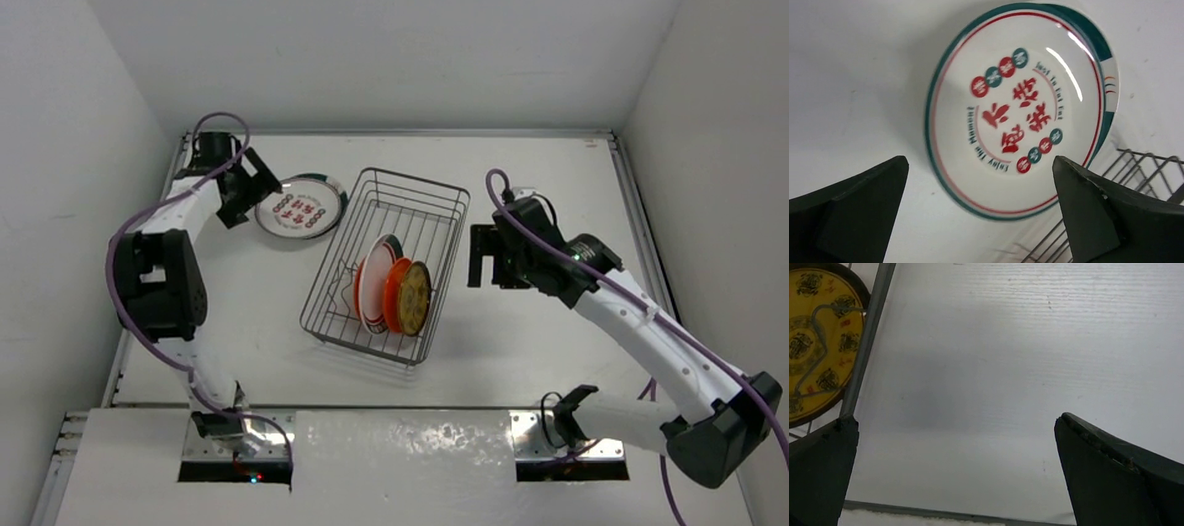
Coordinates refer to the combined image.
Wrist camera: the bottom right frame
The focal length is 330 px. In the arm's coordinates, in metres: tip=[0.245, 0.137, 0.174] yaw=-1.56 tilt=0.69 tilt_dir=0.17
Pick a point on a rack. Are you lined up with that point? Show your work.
Rack: at (885, 275)
Spot straight below the gripper: (979, 363)
Error right in the picture ≈ -0.091 m
Error up in the picture ≈ 0.085 m
Picture right, in the arm's axes = (cos(yaw), sin(yaw)) = (cos(-1.56), sin(-1.56)) = (0.011, -1.000)
Picture up, in the arm's axes = (-sin(yaw), cos(yaw)) = (1.000, 0.011)
Move = error right * picture right + error up * picture up = -0.091 * (0.011, -1.000) + 0.085 * (1.000, 0.011) = (0.084, 0.092) m
Goal = tip + move = (0.245, 0.137) + (0.084, 0.092) = (0.329, 0.229) m
Distance to move = sqrt(0.084^2 + 0.092^2) = 0.125 m
Lined up (within 0.02 m)? 0.125 >= 0.02, so no
